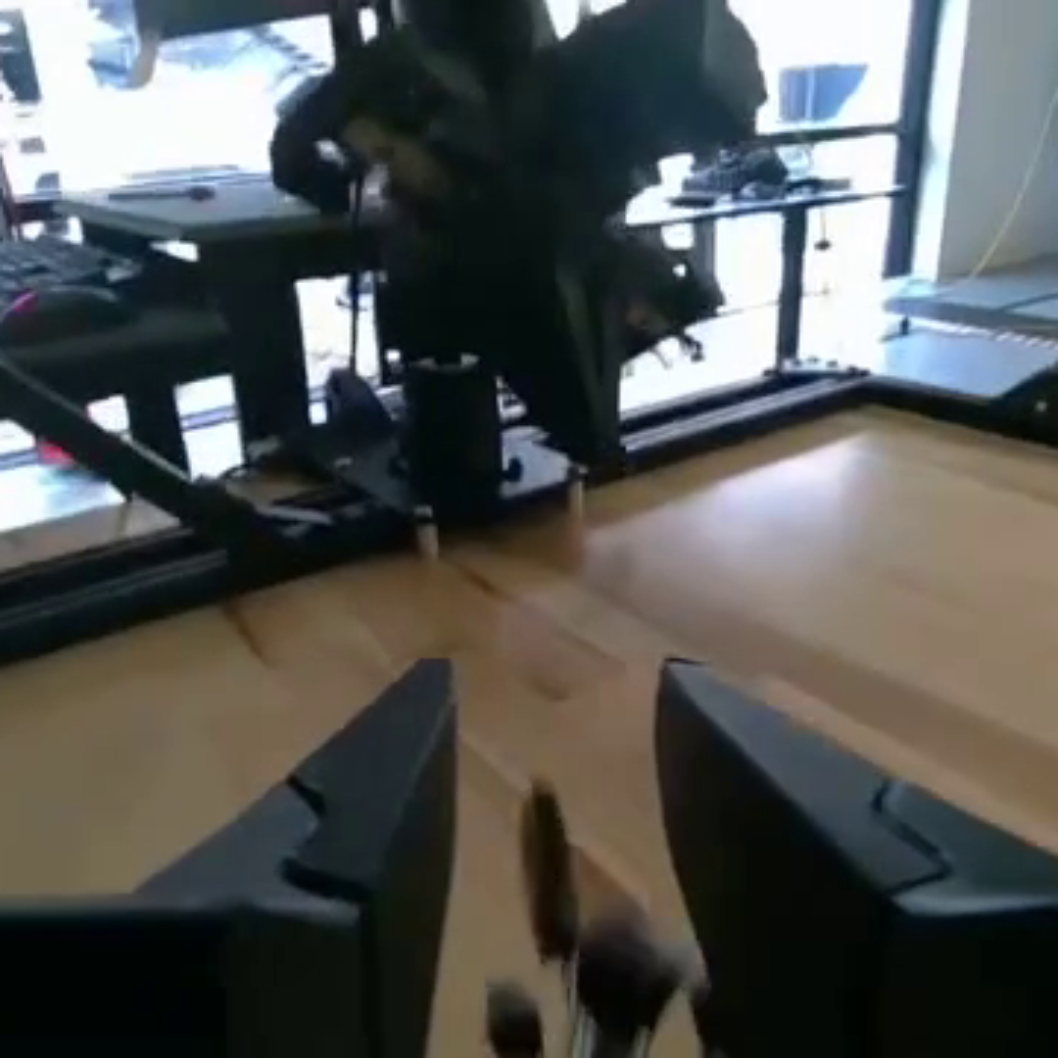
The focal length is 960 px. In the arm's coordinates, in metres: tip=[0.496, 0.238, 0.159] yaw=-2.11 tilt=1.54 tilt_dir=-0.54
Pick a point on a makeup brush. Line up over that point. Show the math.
Makeup brush: at (509, 1009)
Spot straight below the gripper: below the image
Offset right in the image ~ -0.025 m
Offset up in the image ~ 0.096 m
Image right, in the arm's axes = (cos(yaw), sin(yaw)) = (cos(-2.11), sin(-2.11)) = (-0.513, -0.858)
Image up, in the arm's axes = (-sin(yaw), cos(yaw)) = (0.858, -0.513)
Move = offset right * image right + offset up * image up = -0.025 * (-0.513, -0.858) + 0.096 * (0.858, -0.513) = (0.095, -0.028) m
New position = tip + move = (0.496, 0.238) + (0.095, -0.028) = (0.591, 0.210) m
Distance to move = sqrt(0.095**2 + (-0.028)**2) = 0.099 m
Lined up already (within 0.02 m)? 0.099 >= 0.02, so no
